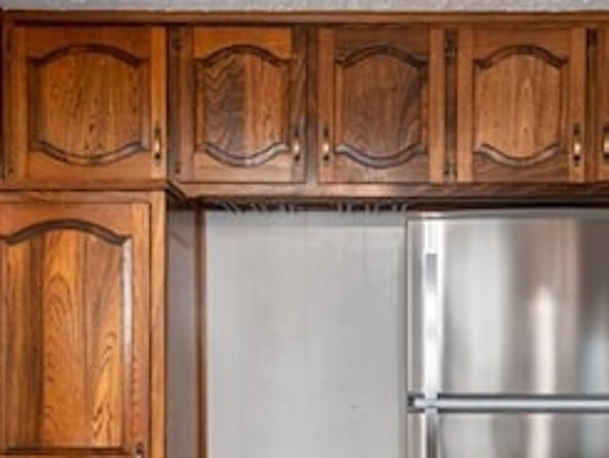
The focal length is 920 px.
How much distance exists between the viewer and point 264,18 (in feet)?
10.3

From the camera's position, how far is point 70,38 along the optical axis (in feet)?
10.5

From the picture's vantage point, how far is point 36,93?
10.5ft

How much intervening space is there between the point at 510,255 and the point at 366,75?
0.88 m

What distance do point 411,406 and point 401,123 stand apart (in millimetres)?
1005

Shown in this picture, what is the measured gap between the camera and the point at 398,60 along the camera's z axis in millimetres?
3143

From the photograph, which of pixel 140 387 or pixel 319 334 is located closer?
pixel 140 387

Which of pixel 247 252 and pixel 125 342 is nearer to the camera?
pixel 125 342

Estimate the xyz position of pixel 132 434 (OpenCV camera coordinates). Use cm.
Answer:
(-52, 62, 278)

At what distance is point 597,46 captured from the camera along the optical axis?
3.10 meters

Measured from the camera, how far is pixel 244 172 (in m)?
3.15

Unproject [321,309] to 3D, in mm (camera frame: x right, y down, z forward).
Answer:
(70, 317, 3563)

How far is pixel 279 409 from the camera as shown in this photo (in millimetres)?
3539

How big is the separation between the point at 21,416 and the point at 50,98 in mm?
1082

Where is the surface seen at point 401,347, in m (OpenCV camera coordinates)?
(0.37, 0.46, 3.52)

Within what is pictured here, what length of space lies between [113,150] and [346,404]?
1.29 m

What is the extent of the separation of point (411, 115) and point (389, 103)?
0.28 ft

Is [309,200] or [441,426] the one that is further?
[309,200]

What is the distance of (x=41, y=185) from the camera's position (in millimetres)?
2835

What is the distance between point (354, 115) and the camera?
3.14 m

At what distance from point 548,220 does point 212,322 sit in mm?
1476
